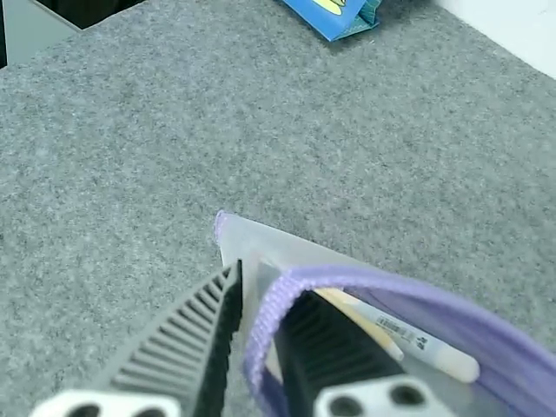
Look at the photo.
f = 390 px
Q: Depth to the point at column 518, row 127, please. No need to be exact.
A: Its depth is about 16 in.
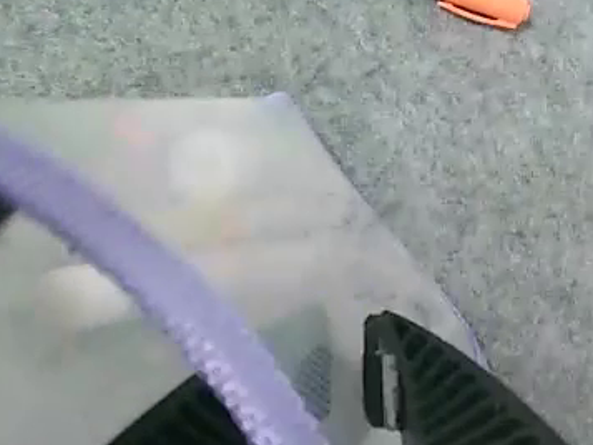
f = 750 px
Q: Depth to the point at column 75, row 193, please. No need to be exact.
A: Its depth is about 3 in.
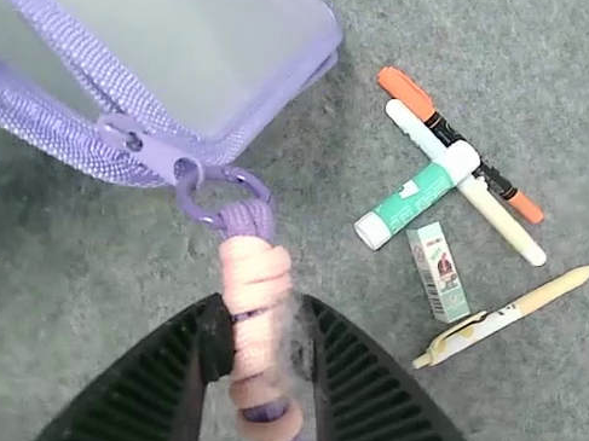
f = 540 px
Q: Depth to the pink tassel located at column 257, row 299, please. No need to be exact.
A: Its depth is about 5 in.
